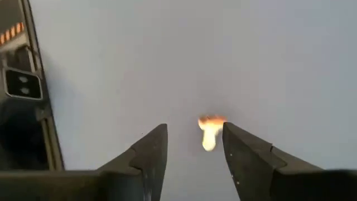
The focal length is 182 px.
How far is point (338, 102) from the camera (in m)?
0.170
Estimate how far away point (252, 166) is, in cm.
7.4
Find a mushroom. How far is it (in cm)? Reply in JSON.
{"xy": [210, 132], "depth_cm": 19.8}
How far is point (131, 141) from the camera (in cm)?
22.5
